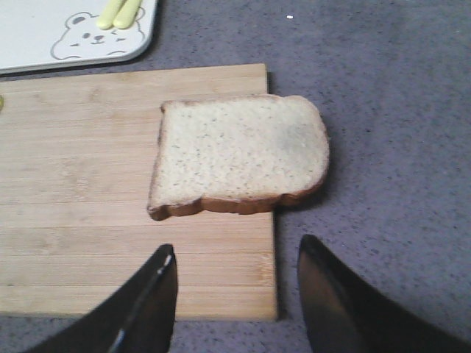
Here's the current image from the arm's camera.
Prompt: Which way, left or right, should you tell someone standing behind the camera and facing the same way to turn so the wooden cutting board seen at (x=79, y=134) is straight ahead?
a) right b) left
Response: b

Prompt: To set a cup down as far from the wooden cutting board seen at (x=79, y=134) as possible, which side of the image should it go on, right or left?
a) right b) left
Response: a

